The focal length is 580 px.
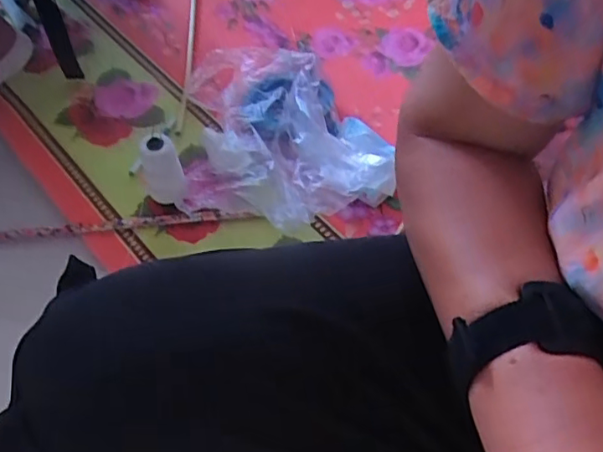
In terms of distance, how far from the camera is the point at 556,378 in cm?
23.5

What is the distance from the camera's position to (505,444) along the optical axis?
9.36 inches

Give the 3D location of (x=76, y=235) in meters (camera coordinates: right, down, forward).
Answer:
(-0.312, 0.013, 0.803)

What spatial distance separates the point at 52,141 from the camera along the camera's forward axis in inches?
35.33

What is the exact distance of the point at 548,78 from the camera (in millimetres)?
258

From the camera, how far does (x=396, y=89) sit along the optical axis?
0.985 m

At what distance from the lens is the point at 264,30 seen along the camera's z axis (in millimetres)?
942

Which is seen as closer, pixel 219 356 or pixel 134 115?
pixel 219 356

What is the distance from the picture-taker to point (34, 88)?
0.972 meters

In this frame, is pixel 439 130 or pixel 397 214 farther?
pixel 397 214

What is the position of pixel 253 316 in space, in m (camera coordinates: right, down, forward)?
(-0.024, 0.044, 0.283)

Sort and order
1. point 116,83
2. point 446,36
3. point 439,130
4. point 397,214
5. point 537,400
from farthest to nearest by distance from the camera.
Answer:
point 116,83, point 397,214, point 439,130, point 446,36, point 537,400

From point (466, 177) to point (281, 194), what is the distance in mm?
476

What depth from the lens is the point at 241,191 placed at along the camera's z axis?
0.743m

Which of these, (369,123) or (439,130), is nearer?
(439,130)

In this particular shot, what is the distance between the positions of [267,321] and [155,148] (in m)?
0.521

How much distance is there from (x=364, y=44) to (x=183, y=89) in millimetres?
312

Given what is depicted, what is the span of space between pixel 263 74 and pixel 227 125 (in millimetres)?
119

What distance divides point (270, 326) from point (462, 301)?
94 millimetres

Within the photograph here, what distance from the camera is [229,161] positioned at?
0.779m

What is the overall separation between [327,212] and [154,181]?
24.2 cm

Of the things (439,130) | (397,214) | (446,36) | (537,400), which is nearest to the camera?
(537,400)

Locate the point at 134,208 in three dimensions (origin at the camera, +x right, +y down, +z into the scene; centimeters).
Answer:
(-25.0, -2.6, 86.5)
